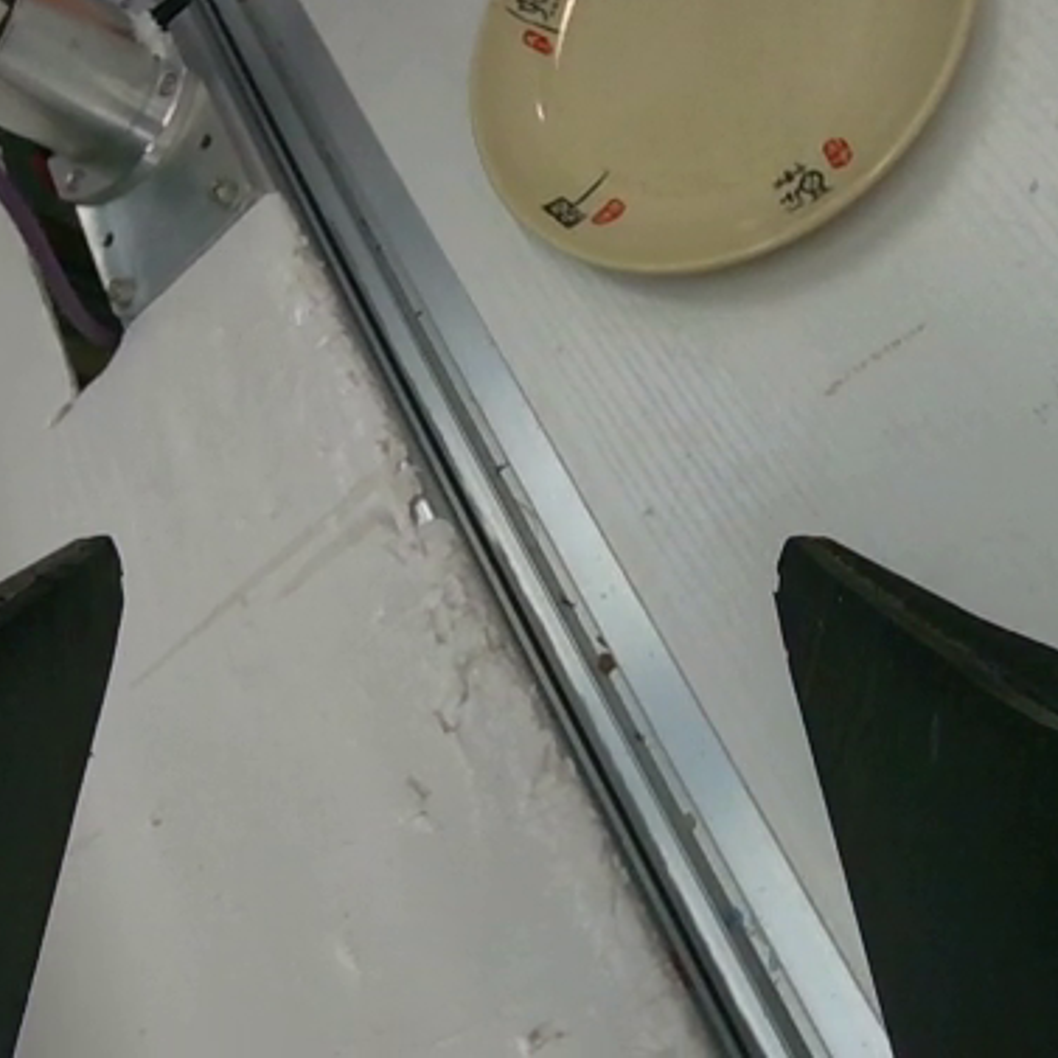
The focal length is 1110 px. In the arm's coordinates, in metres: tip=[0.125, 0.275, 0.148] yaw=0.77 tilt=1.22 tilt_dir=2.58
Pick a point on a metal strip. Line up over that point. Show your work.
Metal strip: at (775, 994)
Spot straight below the gripper: (791, 643)
Offset right in the image ≈ -0.012 m
Offset up in the image ≈ -0.082 m
Image right, in the arm's axes = (cos(yaw), sin(yaw)) = (cos(0.77), sin(0.77)) = (0.718, 0.696)
Image up, in the arm's axes = (-sin(yaw), cos(yaw)) = (-0.696, 0.718)
Move = offset right · image right + offset up · image up = -0.012 · (0.718, 0.696) + (-0.082) · (-0.696, 0.718) = (0.048, -0.067) m
New position = tip + move = (0.125, 0.275) + (0.048, -0.067) = (0.173, 0.208) m
Distance to move = √(0.048² + (-0.067)²) = 0.082 m
Lined up before moving (within 0.02 m)? 0.082 ≥ 0.02, so no
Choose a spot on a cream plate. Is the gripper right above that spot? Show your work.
Cream plate: at (728, 21)
Spot straight below the gripper: (791, 643)
Offset right in the image ≈ 0.002 m
Offset up in the image ≈ 0.179 m
Image right, in the arm's axes = (cos(yaw), sin(yaw)) = (cos(0.77), sin(0.77)) = (0.718, 0.696)
Image up, in the arm's axes = (-sin(yaw), cos(yaw)) = (-0.696, 0.718)
Move = offset right · image right + offset up · image up = 0.002 · (0.718, 0.696) + 0.179 · (-0.696, 0.718) = (-0.123, 0.130) m
New position = tip + move = (0.125, 0.275) + (-0.123, 0.130) = (0.002, 0.405) m
Distance to move = √((-0.123)² + 0.130²) = 0.179 m
Lined up (within 0.02 m)? 0.179 ≥ 0.02, so no
